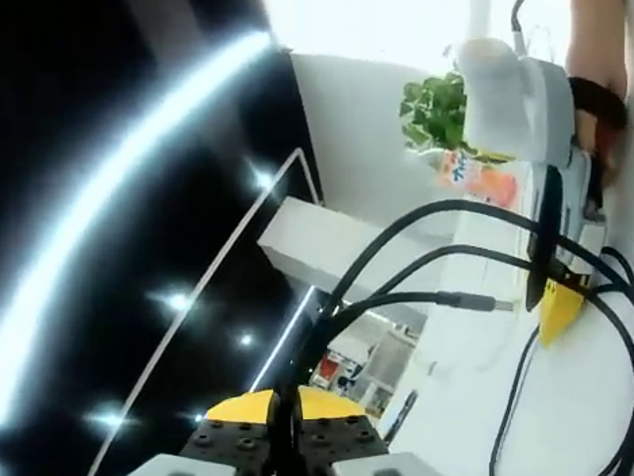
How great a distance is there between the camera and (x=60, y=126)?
47.30 inches

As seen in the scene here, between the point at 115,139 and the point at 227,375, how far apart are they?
3646mm

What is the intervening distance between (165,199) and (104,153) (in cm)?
74.2

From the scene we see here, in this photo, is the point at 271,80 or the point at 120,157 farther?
the point at 271,80

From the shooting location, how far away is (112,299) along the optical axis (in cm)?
202.5

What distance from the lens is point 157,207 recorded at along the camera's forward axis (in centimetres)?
219.4

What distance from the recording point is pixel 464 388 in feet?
0.98

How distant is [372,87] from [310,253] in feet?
6.10

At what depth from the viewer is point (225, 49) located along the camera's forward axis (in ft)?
6.78

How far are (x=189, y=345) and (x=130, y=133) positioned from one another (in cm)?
252.5

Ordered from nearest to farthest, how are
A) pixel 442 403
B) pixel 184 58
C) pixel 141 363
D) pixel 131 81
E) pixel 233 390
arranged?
pixel 442 403 → pixel 131 81 → pixel 184 58 → pixel 141 363 → pixel 233 390

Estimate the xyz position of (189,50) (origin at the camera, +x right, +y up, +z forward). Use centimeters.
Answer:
(-98.5, 156.8, 180.5)

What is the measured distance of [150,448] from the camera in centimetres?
272.7

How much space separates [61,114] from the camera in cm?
117.4

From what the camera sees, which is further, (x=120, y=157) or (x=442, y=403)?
(x=120, y=157)

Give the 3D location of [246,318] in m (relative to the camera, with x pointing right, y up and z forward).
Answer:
(-0.981, -1.137, 3.831)

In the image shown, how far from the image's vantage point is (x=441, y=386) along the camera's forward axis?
1.322ft

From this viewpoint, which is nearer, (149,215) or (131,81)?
(131,81)

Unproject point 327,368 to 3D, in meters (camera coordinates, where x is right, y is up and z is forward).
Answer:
(0.254, -2.486, 5.069)

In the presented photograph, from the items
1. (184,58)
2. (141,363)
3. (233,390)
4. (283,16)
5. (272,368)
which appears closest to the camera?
(184,58)

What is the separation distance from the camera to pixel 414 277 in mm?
2730

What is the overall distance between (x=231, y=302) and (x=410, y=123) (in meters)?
3.22

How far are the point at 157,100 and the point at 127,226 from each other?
106.9cm
